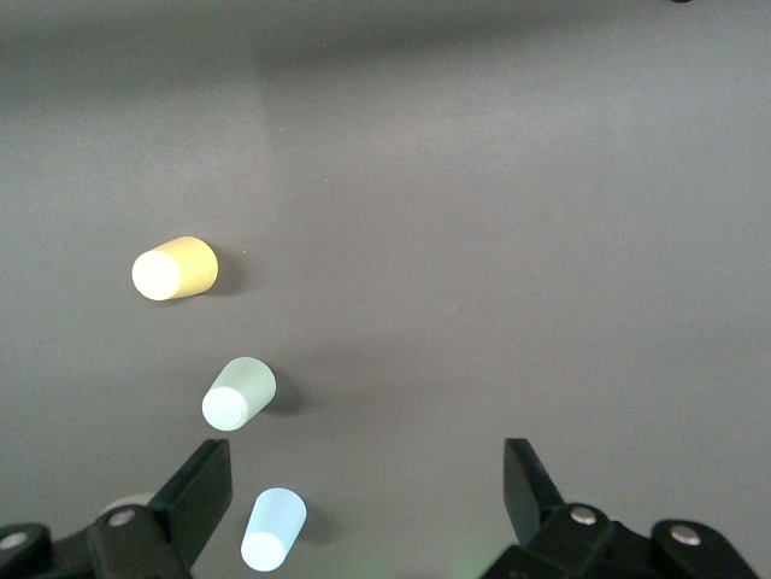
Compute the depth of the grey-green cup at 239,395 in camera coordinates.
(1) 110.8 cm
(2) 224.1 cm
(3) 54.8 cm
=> (3) 54.8 cm
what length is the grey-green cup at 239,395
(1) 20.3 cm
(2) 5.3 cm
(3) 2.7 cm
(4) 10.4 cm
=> (4) 10.4 cm
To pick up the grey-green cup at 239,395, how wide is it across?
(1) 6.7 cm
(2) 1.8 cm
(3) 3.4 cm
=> (1) 6.7 cm
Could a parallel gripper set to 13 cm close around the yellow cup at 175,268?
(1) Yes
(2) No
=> (1) Yes
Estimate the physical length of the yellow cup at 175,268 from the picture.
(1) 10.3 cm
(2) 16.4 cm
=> (1) 10.3 cm
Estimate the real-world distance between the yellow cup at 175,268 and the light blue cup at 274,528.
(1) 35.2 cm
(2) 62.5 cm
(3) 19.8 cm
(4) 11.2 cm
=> (1) 35.2 cm
